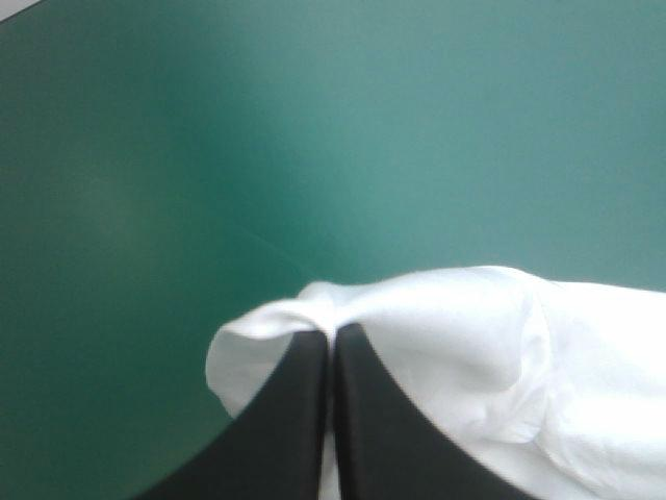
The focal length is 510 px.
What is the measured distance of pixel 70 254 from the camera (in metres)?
0.316

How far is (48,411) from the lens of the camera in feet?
0.976

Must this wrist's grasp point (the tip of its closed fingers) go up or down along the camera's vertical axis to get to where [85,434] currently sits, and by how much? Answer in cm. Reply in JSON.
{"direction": "down", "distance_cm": 8.6}

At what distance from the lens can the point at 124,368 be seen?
0.970 feet

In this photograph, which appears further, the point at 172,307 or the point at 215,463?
the point at 172,307

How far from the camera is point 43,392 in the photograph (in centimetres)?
30.1

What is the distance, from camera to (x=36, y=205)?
0.328m

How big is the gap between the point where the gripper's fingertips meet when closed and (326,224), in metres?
0.178

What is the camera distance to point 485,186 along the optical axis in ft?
0.936

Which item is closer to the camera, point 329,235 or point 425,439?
point 425,439

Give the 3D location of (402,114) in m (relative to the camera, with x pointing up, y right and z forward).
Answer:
(0.065, 0.043, 0.302)

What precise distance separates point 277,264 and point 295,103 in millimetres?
99

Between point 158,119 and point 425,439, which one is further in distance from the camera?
point 158,119

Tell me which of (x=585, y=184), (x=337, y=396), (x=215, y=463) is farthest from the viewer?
(x=585, y=184)

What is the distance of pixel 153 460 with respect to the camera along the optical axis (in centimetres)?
28.2

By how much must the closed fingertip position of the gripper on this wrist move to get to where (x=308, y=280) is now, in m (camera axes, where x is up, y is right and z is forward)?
(0.000, -0.013, 0.168)

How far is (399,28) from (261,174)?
122 mm

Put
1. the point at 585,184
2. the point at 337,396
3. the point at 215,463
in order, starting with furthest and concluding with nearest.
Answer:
the point at 585,184 > the point at 337,396 > the point at 215,463

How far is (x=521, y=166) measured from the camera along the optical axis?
0.285m

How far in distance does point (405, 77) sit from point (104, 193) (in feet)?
0.648

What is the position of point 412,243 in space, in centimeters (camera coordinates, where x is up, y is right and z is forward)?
(-1.0, 4.7, 28.5)

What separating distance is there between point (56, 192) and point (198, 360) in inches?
5.64

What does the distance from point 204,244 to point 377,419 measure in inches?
9.49

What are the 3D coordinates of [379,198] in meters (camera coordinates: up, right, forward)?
(0.015, 0.029, 0.293)

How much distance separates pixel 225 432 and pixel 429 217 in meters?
0.227

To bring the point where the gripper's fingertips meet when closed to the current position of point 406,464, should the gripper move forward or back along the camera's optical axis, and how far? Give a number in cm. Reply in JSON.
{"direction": "back", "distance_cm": 5.4}

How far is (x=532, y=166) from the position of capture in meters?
0.284
